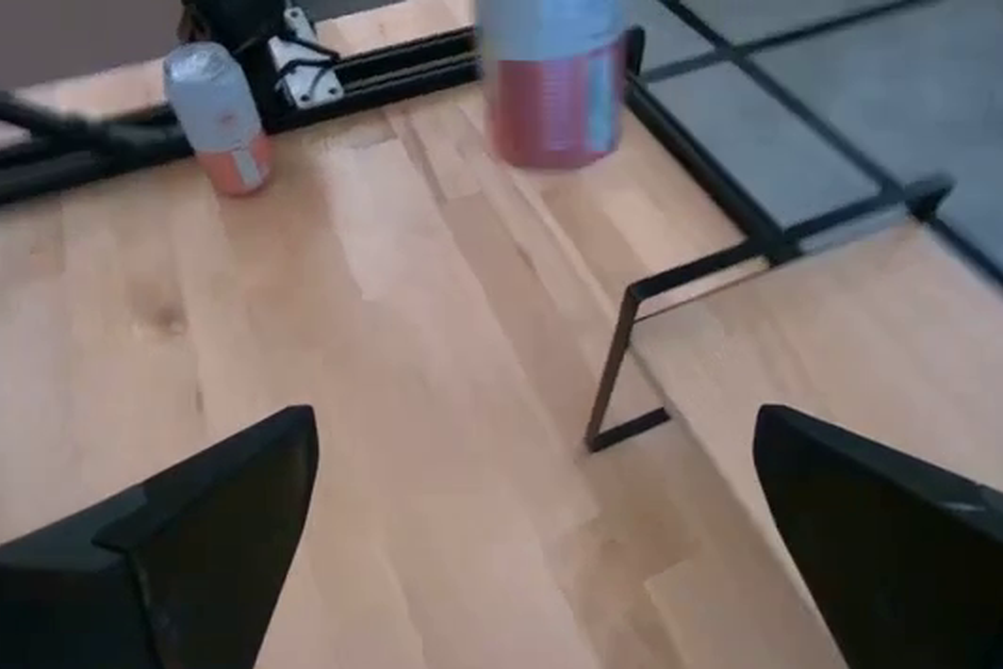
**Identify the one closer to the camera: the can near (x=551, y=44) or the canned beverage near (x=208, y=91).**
Out of the can near (x=551, y=44) and the canned beverage near (x=208, y=91), closest to the camera is the can.

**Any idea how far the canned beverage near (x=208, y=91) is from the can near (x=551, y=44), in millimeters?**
The 3D distance between the canned beverage near (x=208, y=91) and the can near (x=551, y=44) comes to 363 millimeters.

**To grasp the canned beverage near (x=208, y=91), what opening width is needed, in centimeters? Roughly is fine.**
The span of the canned beverage near (x=208, y=91) from edge to edge is 7 centimeters.

